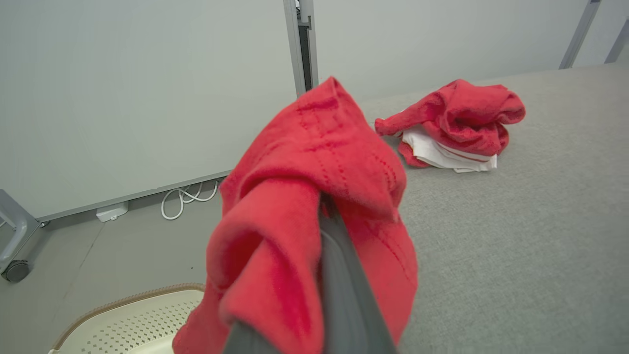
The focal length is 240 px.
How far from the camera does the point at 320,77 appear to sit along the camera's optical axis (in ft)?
2.384

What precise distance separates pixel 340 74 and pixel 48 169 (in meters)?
0.918

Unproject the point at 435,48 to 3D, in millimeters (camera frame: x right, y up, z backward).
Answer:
(396, 406, -759)

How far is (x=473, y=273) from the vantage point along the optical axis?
0.204m

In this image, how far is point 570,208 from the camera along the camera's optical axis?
0.235 metres

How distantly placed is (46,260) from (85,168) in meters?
0.324

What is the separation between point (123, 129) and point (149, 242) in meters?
0.345

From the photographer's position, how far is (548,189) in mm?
255

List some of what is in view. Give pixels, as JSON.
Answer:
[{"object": "held garment", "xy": [304, 196]}, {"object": "caster wheel", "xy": [17, 271]}]

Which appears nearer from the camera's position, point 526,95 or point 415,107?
point 415,107

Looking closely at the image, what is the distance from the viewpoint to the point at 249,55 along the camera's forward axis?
2.108ft

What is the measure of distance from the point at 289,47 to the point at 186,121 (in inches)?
14.39

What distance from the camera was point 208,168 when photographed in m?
0.812

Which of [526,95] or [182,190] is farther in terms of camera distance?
[182,190]

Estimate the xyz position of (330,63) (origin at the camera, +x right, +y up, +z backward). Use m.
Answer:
(0.054, 0.331, -0.712)

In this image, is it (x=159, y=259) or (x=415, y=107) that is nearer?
(x=415, y=107)

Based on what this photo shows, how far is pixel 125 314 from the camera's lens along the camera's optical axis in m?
0.430

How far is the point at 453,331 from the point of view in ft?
0.585
